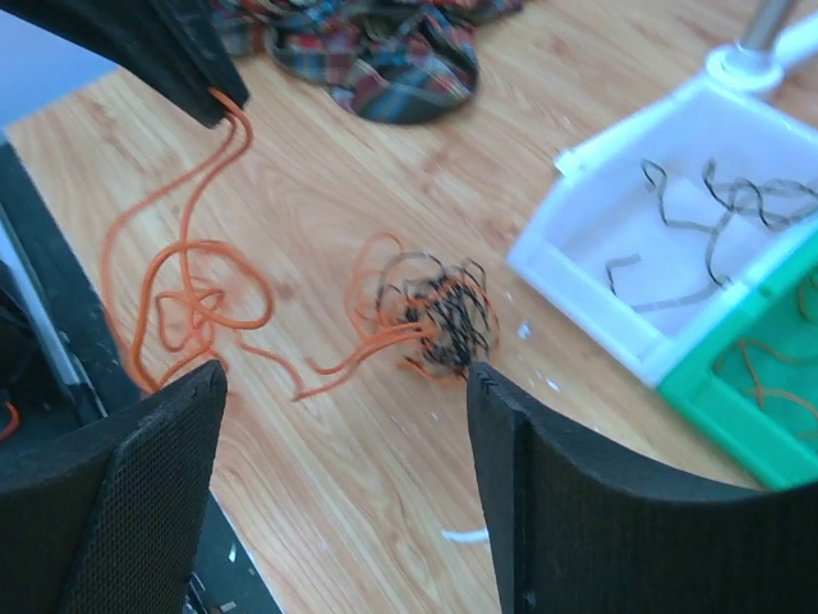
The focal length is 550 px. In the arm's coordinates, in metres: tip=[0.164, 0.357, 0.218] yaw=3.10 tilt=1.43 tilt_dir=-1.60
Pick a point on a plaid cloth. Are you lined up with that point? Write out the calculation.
Plaid cloth: pixel (387, 51)
Spot straight below the gripper: (392, 522)
Gap right in the picture ≈ 0.006 m
Gap up in the picture ≈ 0.389 m
Picture right, in the arm's axes = (cos(yaw), sin(yaw)) = (cos(3.10), sin(3.10)) = (-0.999, 0.042)
Picture up, in the arm's axes = (-sin(yaw), cos(yaw)) = (-0.042, -0.999)
Move = gap right × picture right + gap up × picture up = 0.006 × (-0.999, 0.042) + 0.389 × (-0.042, -0.999) = (-0.022, -0.388) m
Goal = tip + move = (0.164, 0.357) + (-0.022, -0.388) = (0.142, -0.031) m
Distance to move = √((-0.022)² + (-0.388)²) = 0.389 m
Lined up (within 0.02 m)? 0.389 ≥ 0.02, so no
